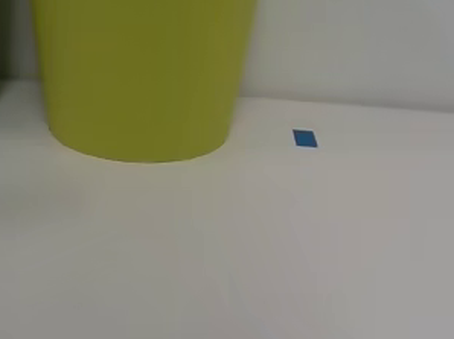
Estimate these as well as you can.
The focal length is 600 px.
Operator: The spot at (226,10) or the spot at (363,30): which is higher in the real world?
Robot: the spot at (226,10)
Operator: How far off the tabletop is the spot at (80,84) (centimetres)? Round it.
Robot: 6 cm
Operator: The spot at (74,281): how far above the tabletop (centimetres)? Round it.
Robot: 0 cm
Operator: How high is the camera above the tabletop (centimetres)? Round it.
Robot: 20 cm
